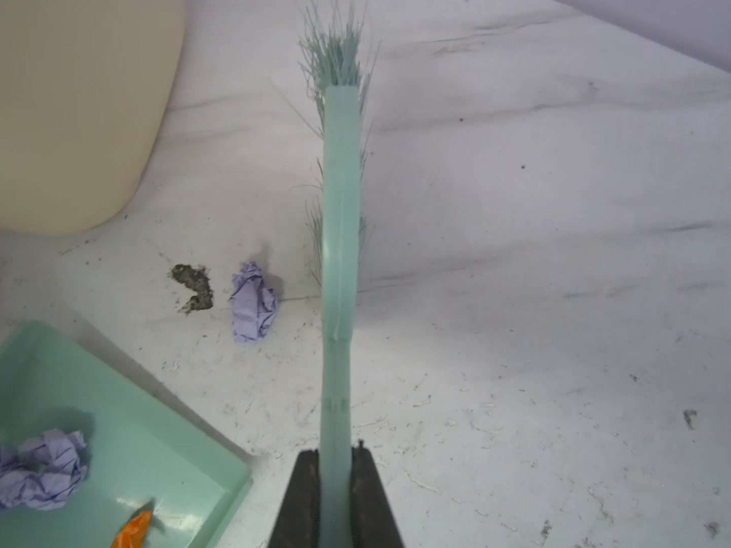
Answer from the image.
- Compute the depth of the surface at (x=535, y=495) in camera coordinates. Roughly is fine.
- Depth: 8 inches.
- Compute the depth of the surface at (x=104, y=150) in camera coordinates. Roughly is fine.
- Depth: 6 inches.
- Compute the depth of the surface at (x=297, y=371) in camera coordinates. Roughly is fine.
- Depth: 8 inches.
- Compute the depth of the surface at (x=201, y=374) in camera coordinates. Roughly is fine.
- Depth: 7 inches.
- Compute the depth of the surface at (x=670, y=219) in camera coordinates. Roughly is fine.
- Depth: 9 inches.
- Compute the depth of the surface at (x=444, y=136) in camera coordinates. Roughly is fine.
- Depth: 9 inches.
